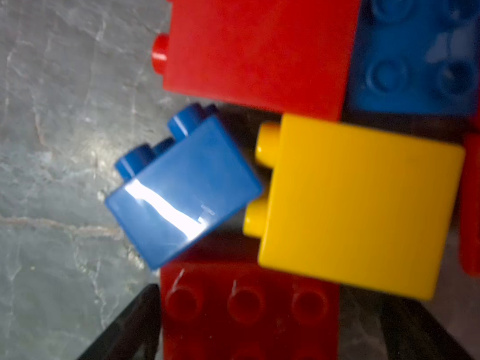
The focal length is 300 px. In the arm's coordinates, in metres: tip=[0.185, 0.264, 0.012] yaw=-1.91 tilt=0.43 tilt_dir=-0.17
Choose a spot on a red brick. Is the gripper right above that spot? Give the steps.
Red brick: at (247, 327)
Spot straight below the gripper: (269, 305)
Offset right in the image ≈ -0.005 m
Offset up in the image ≈ 0.003 m
Image right, in the arm's axes = (cos(yaw), sin(yaw)) = (cos(-1.91), sin(-1.91)) = (-0.333, -0.943)
Image up, in the arm's axes = (-sin(yaw), cos(yaw)) = (0.943, -0.333)
Move = offset right * image right + offset up * image up = -0.005 * (-0.333, -0.943) + 0.003 * (0.943, -0.333) = (0.004, 0.004) m
Target = tip + move = (0.185, 0.264) + (0.004, 0.004) = (0.189, 0.268) m
Length of the move = sqrt(0.004^2 + 0.004^2) = 0.006 m
Lined up (within 0.02 m)? 0.006 < 0.02, so yes
